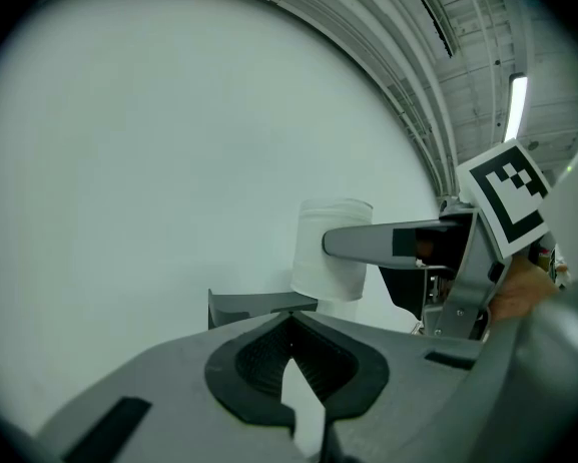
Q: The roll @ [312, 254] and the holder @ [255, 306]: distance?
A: ~9 centimeters
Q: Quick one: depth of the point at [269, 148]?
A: The depth is 29 centimeters.
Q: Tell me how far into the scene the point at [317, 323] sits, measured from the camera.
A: The point at [317, 323] sits about 8 centimeters away.
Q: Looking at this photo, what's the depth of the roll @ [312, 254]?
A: About 15 centimeters from the camera.
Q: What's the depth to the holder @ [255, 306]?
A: Roughly 17 centimeters.
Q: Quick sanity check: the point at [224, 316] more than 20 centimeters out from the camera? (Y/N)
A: N.
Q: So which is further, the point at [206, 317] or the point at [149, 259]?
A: That would be the point at [206, 317].
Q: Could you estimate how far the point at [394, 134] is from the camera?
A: Depth: 88 centimeters.
